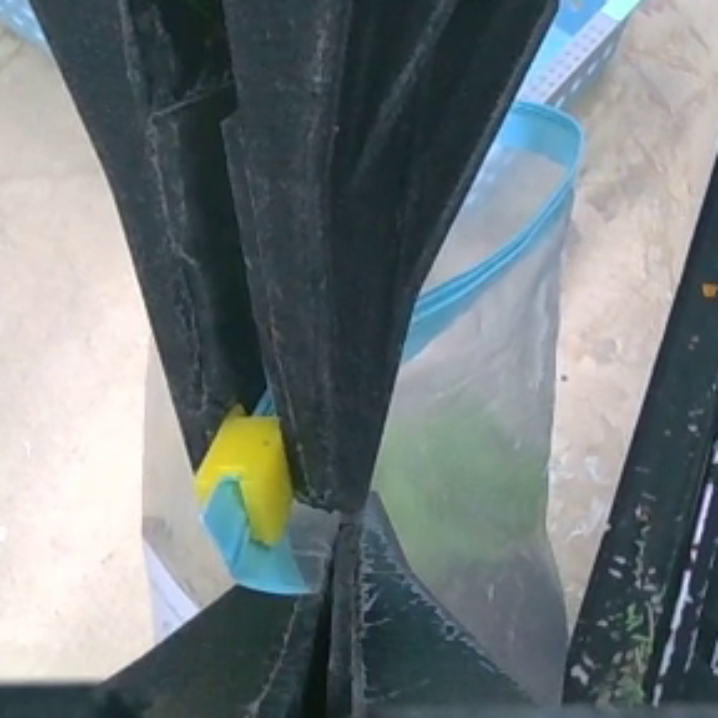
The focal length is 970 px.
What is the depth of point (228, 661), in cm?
8.3
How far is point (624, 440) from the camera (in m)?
0.426
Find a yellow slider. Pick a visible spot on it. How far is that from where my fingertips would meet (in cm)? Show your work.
Where the fingertips would meet: at (340, 513), depth ≈ 14.8 cm
Yellow slider: at (245, 467), depth ≈ 10.5 cm
Ahead = object depth - fingertip depth = 10.5 - 14.8 = -4.3 cm
Right of the fingertips ≈ -0.8 cm
Down from the fingertips ≈ -1.2 cm
Distance = √(ahead² + right² + down²) = √((-4.3)² + (-0.8)² + (-1.2)²) = 4.5 cm
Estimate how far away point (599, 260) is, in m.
0.465
